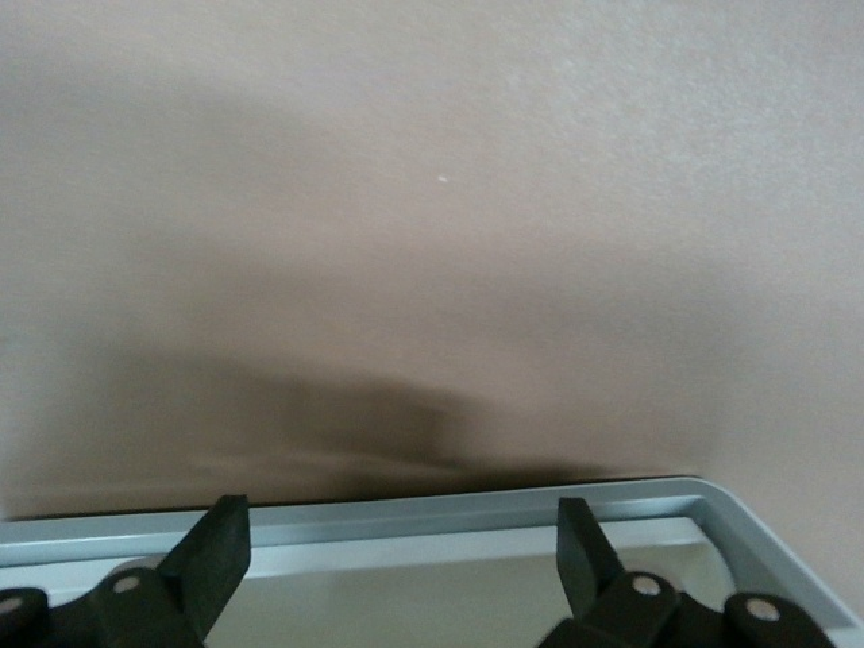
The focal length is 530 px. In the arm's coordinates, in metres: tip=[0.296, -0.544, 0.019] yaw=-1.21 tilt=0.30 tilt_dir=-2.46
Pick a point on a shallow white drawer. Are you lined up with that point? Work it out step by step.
Shallow white drawer: pixel (407, 519)
Going straight down, the gripper lands at: (399, 466)
Error right in the picture ≈ 0.002 m
Error up in the picture ≈ -0.014 m
Picture right, in the arm's axes = (cos(yaw), sin(yaw)) = (cos(-1.21), sin(-1.21)) = (0.353, -0.936)
Picture up, in the arm's axes = (-sin(yaw), cos(yaw)) = (0.936, 0.353)
Move = error right · picture right + error up · picture up = 0.002 · (0.353, -0.936) + (-0.014) · (0.936, 0.353) = (-0.012, -0.007) m
Goal = tip + move = (0.296, -0.544) + (-0.012, -0.007) = (0.284, -0.551) m
Length of the move = √((-0.012)² + (-0.007)²) = 0.014 m
Lined up (within 0.02 m)? 0.014 < 0.02, so yes
